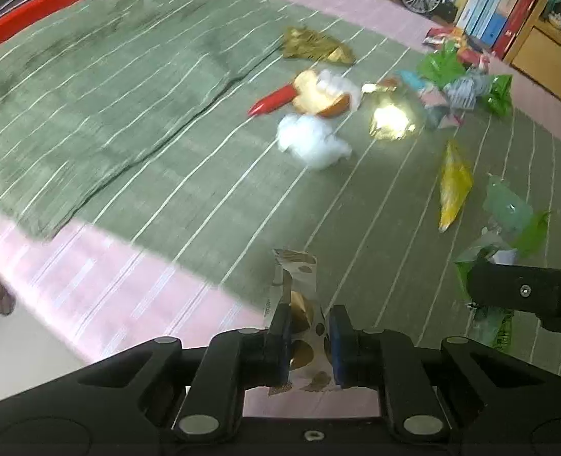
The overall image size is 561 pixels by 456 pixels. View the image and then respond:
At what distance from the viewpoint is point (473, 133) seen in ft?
1.10

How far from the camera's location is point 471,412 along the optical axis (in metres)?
0.06

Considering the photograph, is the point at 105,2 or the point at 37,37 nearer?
the point at 37,37

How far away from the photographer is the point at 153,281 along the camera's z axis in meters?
0.21

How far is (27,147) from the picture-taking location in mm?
243

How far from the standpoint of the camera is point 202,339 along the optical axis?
0.20 meters

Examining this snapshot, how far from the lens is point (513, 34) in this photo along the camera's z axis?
43.8 cm

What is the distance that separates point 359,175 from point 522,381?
0.732 ft

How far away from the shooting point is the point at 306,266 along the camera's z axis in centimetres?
16.4

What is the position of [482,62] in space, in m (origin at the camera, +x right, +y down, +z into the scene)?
(0.233, -0.195, 0.373)

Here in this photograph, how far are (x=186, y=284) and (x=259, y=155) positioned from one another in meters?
0.11

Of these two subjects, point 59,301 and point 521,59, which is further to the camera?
point 521,59

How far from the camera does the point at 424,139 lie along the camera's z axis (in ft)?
1.03

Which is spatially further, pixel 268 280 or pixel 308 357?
pixel 268 280

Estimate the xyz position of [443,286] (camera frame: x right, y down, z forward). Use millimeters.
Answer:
(110, 40, 241)

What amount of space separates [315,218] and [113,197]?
0.446 ft

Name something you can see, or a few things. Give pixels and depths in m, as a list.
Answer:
- red pen-like stick (273, 101): 0.295 m
- white tissue ball (314, 142): 0.253 m
- yellow pouch (455, 185): 0.268 m
- gold foil scrap (388, 121): 0.292 m
- green striped blanket (85, 103): 0.274 m

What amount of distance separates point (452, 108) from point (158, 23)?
31.6cm
